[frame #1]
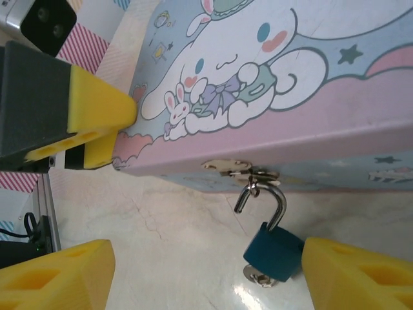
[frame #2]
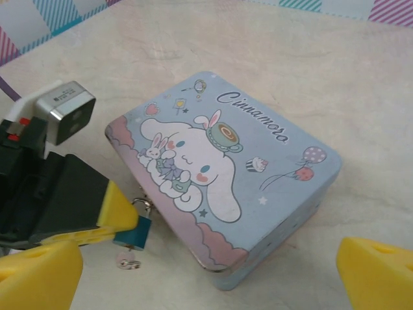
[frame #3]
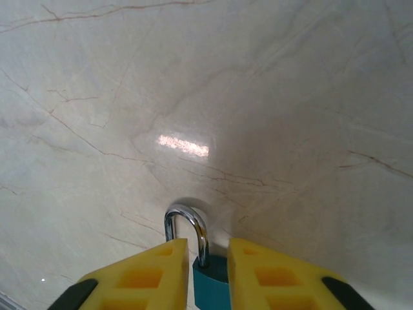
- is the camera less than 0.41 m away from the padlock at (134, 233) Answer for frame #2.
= yes
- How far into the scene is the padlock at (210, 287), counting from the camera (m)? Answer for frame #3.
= 0.097
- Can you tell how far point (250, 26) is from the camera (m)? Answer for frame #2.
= 0.480
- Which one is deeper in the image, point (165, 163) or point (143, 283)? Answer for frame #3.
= point (165, 163)
